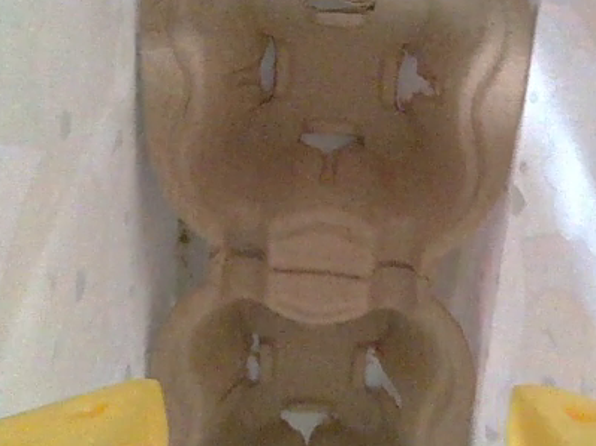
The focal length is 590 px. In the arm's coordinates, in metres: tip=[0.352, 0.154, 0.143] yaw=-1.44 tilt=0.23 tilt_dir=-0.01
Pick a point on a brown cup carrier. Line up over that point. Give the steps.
Brown cup carrier: pixel (330, 196)
Where the gripper would land: (328, 246)
Gap right in the picture ≈ 0.001 m
Gap up in the picture ≈ 0.014 m
Picture right, in the arm's axes = (cos(yaw), sin(yaw)) = (cos(-1.44), sin(-1.44)) = (0.130, -0.991)
Picture up, in the arm's axes = (-sin(yaw), cos(yaw)) = (0.991, 0.130)
Move = gap right × picture right + gap up × picture up = 0.001 × (0.130, -0.991) + 0.014 × (0.991, 0.130) = (0.014, 0.001) m
Goal = tip + move = (0.352, 0.154) + (0.014, 0.001) = (0.366, 0.155) m
Length of the move = √(0.014² + 0.001²) = 0.014 m
Already lined up (within 0.02 m)? 0.014 < 0.02, so yes
